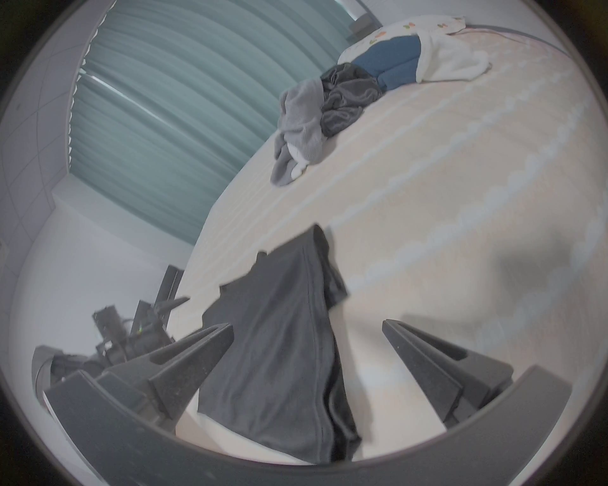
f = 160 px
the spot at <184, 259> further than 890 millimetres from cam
yep

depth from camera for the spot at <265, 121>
The camera is 1189 millimetres from the spot at <265, 121>.

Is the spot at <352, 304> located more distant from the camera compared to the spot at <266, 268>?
nope

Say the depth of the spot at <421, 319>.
Depth: 87 millimetres.

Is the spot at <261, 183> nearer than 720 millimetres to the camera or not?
yep

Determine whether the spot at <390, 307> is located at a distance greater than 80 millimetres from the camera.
yep

